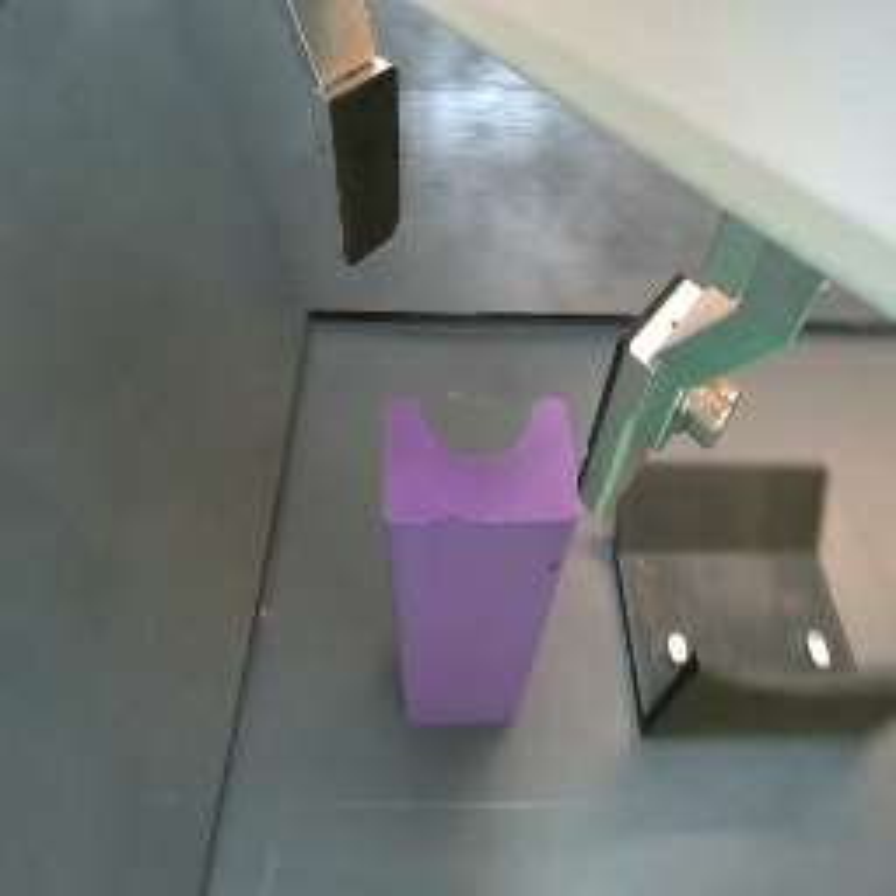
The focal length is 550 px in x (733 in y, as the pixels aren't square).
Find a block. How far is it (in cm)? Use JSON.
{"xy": [477, 547], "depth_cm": 17.1}
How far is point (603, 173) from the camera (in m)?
0.390
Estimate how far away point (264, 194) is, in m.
0.395
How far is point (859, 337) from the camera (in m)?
0.408
